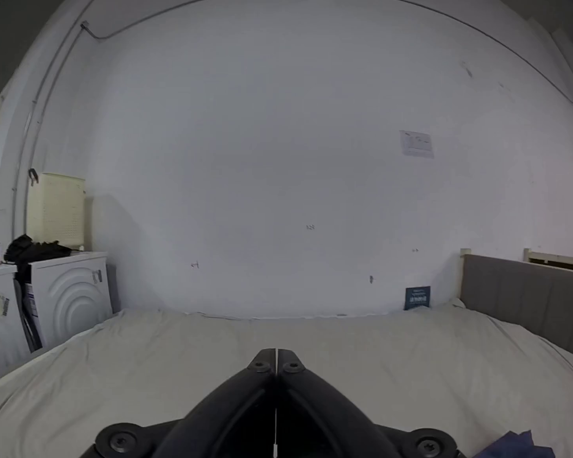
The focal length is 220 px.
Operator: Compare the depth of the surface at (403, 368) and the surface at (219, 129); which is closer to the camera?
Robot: The surface at (403, 368).
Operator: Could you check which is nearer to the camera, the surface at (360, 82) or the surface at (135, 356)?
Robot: The surface at (135, 356).
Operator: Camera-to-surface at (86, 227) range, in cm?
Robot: Roughly 120.7 centimetres.
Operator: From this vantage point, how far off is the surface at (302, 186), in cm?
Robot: Roughly 116.8 centimetres.
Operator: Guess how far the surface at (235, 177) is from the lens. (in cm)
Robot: Roughly 117.7 centimetres.
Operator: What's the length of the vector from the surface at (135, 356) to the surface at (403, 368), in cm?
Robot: Roughly 88.3 centimetres.
